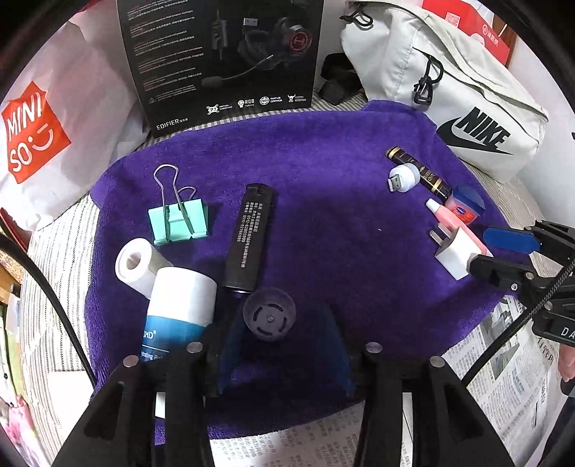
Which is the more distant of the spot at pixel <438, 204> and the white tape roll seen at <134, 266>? spot at pixel <438, 204>
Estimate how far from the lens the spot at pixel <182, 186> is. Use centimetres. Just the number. 16.5
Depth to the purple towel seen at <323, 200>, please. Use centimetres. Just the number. 16.4
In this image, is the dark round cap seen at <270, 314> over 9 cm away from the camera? Yes
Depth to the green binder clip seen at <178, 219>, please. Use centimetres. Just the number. 13.6
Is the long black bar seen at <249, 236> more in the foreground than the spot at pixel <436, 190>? Yes
